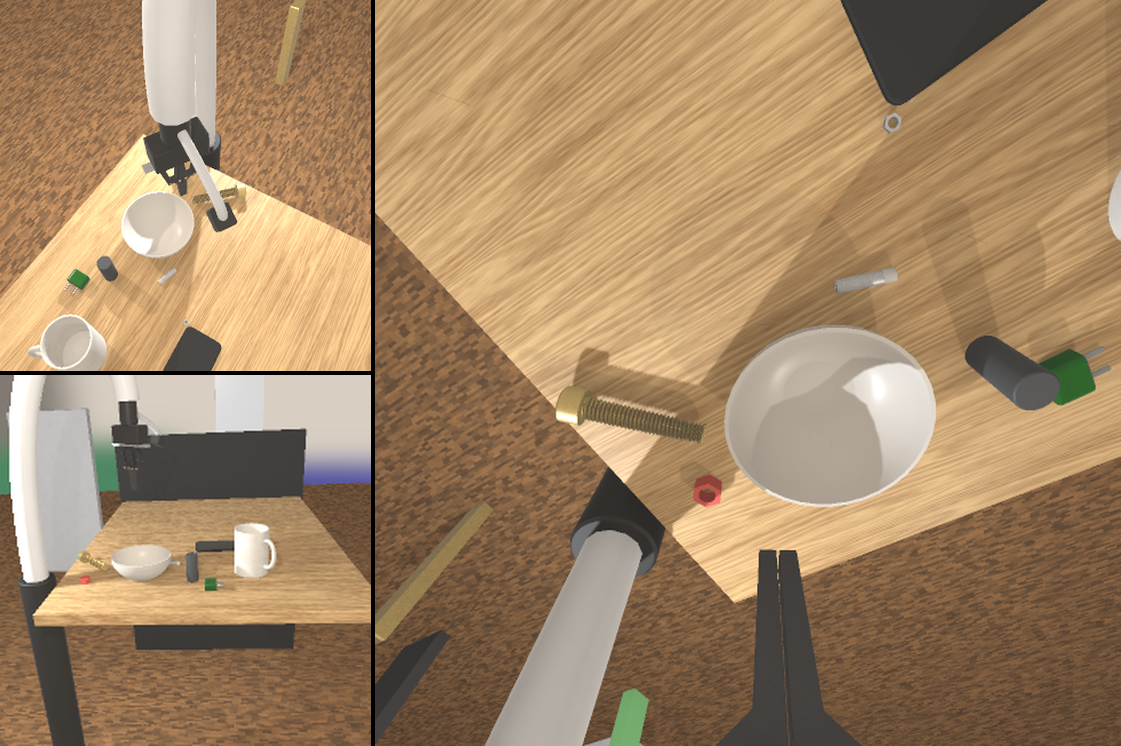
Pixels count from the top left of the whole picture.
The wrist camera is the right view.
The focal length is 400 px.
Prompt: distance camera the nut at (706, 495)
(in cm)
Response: approx. 38.6 cm

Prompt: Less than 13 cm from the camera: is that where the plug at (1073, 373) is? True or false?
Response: false

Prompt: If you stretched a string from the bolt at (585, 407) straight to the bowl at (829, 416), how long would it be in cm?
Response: approx. 20.8 cm

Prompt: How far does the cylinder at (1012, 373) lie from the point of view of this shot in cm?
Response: approx. 26.4 cm

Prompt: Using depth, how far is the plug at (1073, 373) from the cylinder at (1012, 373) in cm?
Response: approx. 8.3 cm

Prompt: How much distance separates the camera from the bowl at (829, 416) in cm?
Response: approx. 34.6 cm

